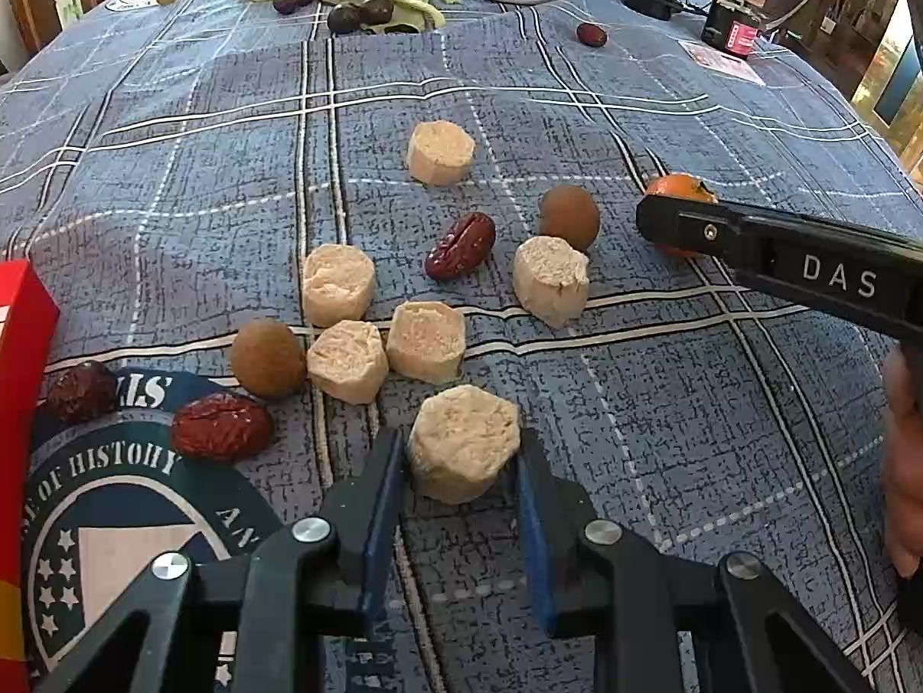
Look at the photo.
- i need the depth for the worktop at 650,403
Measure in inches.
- About 5.5 inches.
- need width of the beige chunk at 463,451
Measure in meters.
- I'd estimate 0.024 meters.
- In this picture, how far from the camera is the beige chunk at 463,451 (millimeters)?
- The depth is 107 millimeters.
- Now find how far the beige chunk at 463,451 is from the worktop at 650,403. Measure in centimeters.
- 7.0 centimeters
